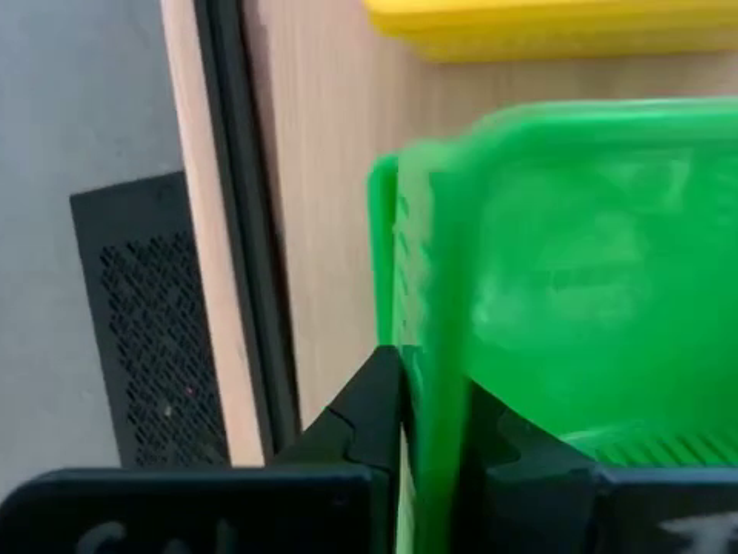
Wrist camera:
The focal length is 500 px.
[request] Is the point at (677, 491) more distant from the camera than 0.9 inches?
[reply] Yes.
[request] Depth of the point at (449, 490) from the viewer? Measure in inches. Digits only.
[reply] 2.8
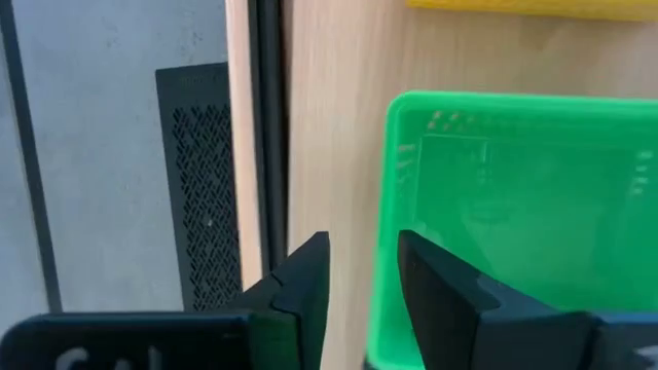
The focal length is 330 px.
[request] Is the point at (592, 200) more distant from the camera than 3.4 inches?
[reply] Yes.
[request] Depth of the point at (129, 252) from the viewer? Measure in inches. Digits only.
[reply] 53.4
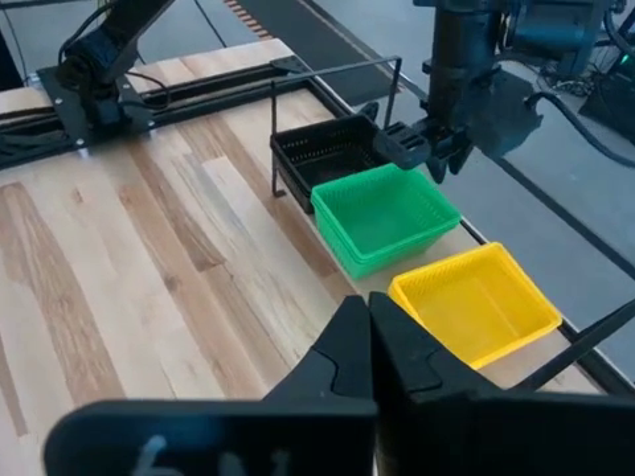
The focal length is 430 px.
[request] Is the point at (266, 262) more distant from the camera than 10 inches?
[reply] Yes.
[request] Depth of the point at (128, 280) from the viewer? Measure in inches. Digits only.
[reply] 21.0
